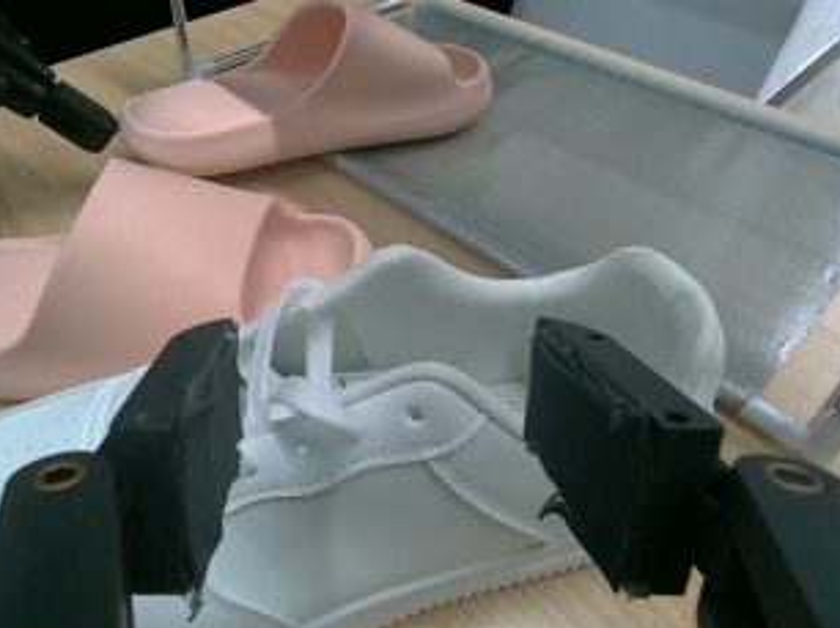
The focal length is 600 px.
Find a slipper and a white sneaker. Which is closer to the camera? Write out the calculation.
Slipper: pixel (350, 86), depth ~ 36.9 cm
White sneaker: pixel (393, 486), depth ~ 15.9 cm
Compare the depths: 15.9 < 36.9
Answer: white sneaker
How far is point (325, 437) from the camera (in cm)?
15.7
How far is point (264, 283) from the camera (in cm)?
28.3
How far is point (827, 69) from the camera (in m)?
1.809
